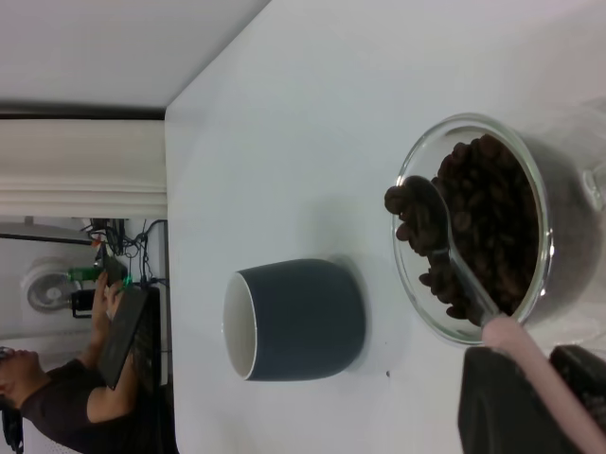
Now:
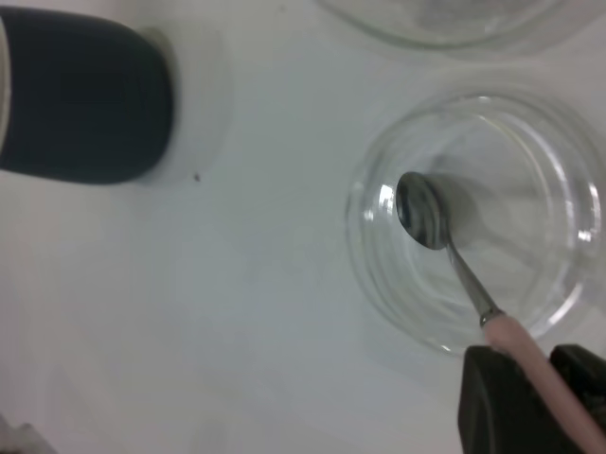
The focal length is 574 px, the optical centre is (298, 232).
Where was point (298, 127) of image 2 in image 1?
[462, 348]
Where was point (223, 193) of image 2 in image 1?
[410, 390]
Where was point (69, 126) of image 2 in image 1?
[294, 350]
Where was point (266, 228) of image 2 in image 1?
[447, 425]
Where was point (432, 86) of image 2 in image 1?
[560, 336]
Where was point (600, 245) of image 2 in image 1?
out of view
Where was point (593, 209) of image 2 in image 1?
out of view
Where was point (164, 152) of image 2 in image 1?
[360, 350]
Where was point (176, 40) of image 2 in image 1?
[361, 265]
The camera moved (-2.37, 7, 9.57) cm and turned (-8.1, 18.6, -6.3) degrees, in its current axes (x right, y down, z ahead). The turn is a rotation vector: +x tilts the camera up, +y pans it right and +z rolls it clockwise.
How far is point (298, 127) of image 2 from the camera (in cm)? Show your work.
Match in image 1: (462, 348)
Lens distortion: small
Corrected for the turn = (462, 348) rotated by (8.1, -18.6, 6.3) degrees = (262, 269)
Shift in y = 269 − 127 = 142 px
Pixels from centre = 269 − 232 = 37 px
Depth = (focal length × move down − pixels from centre × move ahead) / shift = (574 × 7 − 37 × 9.57) / 142 = (4018 − 354.09) / 142 = 3663.91 / 142 = 25.8 cm
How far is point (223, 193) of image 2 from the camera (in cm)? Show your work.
Match in image 1: (410, 390)
Lens distortion: small
Corrected for the turn = (410, 390) rotated by (8.1, -18.6, 6.3) degrees = (208, 305)
Shift in y = 305 − 193 = 112 px
Pixels from centre = 305 − 232 = 73 px
Depth = (focal length × move down − pixels from centre × move ahead) / shift = (574 × 7 − 73 × 9.57) / 112 = (4018 − 698.61) / 112 = 3319.39 / 112 = 29.6 cm
